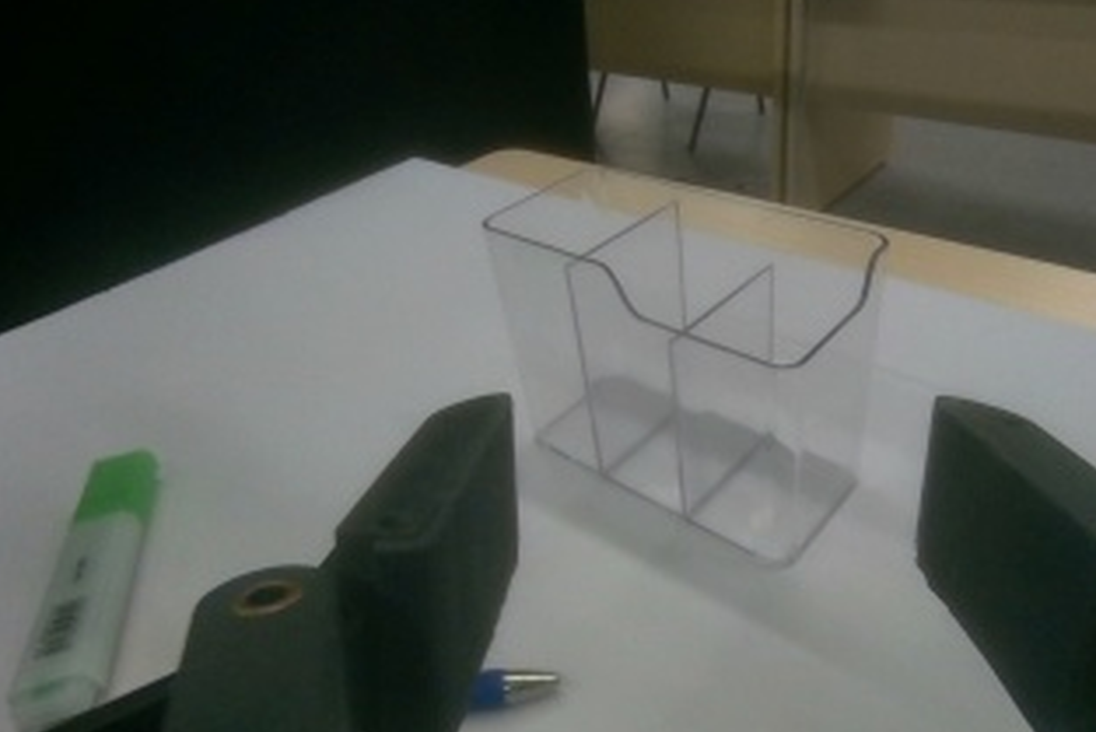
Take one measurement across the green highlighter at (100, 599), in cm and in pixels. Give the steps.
Physical size ≈ 2.8 cm
Edge pixels: (51, 582), (127, 609)
Size in the image = sqrt((127 - 51)^2 + (609 - 582)^2) = 81 px
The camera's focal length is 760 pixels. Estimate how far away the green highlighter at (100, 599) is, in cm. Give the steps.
Distance = focal length * physical size / size in the image = 760 * 2.8 / 81 = 26.3 cm
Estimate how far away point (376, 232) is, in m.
0.509
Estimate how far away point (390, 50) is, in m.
1.001
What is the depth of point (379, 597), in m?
0.067
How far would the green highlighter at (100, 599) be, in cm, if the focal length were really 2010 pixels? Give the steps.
Distance = focal length * physical size / size in the image = 2010 * 2.8 / 81 = 69.5 cm
